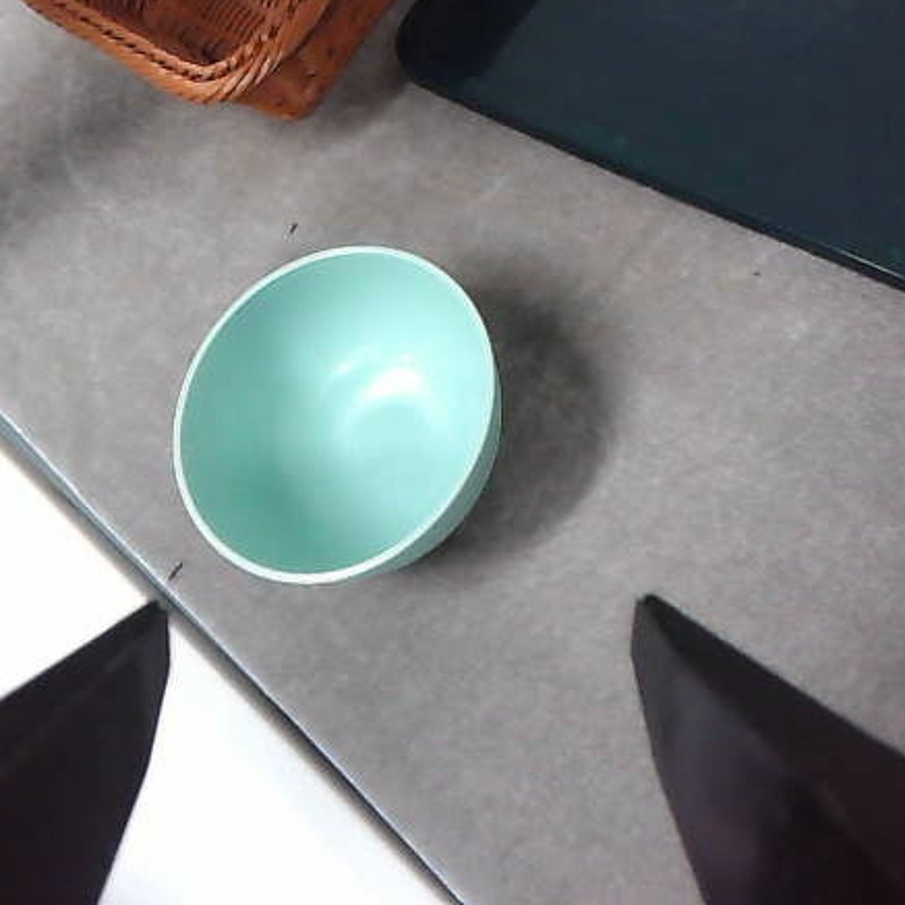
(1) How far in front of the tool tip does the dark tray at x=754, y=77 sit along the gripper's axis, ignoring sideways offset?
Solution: Around 268 millimetres.
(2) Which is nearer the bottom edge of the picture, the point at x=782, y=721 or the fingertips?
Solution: The point at x=782, y=721.
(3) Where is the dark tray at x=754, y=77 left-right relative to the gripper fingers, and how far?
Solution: Right by 133 millimetres.
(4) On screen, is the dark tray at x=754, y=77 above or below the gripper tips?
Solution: Above.
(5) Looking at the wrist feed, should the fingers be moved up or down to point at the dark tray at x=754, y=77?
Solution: Up.
